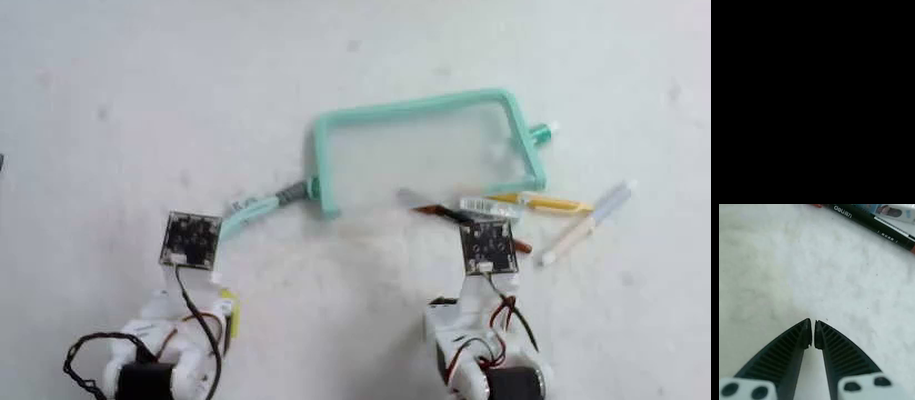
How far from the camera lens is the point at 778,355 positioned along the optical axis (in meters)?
0.102

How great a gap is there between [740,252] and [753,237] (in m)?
0.019

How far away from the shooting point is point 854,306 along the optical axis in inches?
6.32

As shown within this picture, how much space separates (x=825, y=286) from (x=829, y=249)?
3.5 centimetres

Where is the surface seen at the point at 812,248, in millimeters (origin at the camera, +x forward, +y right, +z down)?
(171, -4, -49)

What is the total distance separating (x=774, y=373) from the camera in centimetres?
8.9

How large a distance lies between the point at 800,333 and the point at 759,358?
0.032m

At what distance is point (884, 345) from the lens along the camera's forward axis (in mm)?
155

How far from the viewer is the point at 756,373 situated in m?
0.089

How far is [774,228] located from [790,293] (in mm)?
65

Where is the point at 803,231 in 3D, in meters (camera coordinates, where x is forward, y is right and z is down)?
(0.173, -0.013, -0.066)

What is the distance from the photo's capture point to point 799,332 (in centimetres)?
12.5

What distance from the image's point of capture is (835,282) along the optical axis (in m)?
0.164

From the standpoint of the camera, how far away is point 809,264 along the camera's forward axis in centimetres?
16.8

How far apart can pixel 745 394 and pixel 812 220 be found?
6.12 inches

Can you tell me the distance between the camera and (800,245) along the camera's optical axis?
17.1cm

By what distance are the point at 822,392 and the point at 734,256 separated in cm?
14.2

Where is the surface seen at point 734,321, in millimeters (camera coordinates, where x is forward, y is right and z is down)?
(162, -71, 17)
